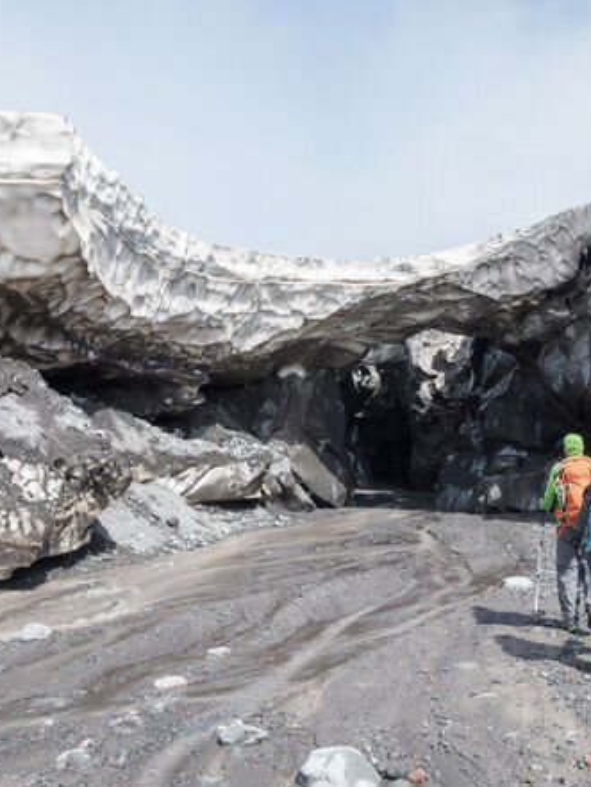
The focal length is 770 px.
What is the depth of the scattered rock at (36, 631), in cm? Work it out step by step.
Opposite edges: (15, 636), (53, 633)
True size: about 27.3 cm
Size in pixels = sqrt((53 - 15)^2 + (636 - 633)^2) = 38 px
Distance from the camera = focal length * true size / size in pixels = 770 * 27.3 / 38 = 553.2 cm
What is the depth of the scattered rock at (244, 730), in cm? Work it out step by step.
Opposite edges: (214, 732), (267, 732)
True size: about 24.7 cm
Size in pixels = 267 - 214 = 53 px
Distance from the camera = focal length * true size / size in pixels = 770 * 24.7 / 53 = 358.8 cm
